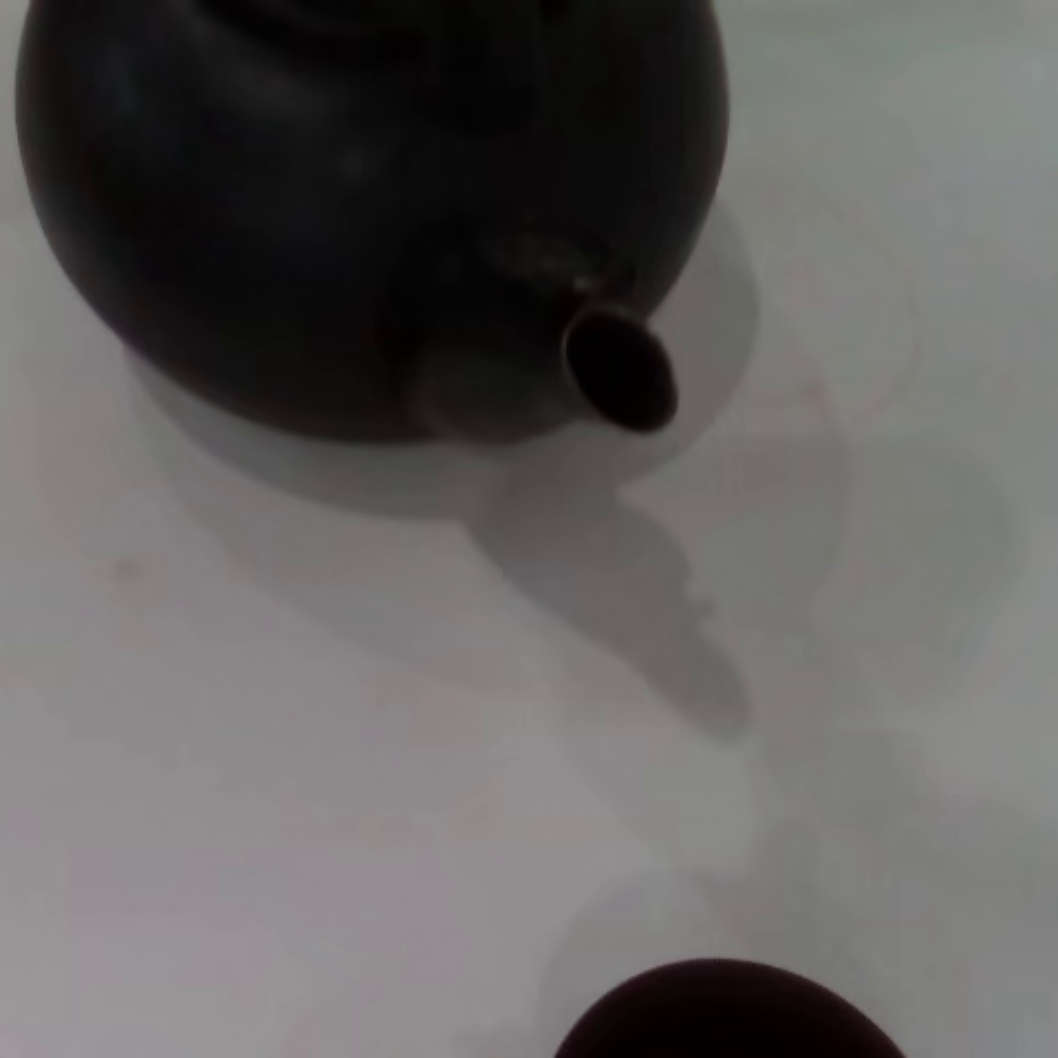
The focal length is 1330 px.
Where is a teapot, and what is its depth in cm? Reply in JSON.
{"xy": [320, 199], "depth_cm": 21.0}
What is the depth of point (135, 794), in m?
0.235
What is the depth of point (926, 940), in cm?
22.6
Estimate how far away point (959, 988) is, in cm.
22.1
